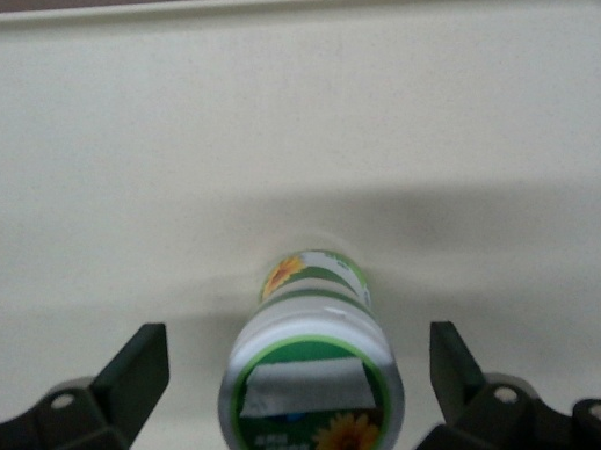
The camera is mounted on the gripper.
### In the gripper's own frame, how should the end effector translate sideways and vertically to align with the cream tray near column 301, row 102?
0.3 centimeters to the left, then 7.8 centimeters up.

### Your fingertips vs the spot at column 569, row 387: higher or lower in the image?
Higher.

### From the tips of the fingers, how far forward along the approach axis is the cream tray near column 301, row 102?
Roughly 6.0 centimeters.

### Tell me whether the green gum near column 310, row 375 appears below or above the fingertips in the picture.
Below.

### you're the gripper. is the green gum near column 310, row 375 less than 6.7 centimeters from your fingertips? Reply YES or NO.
YES

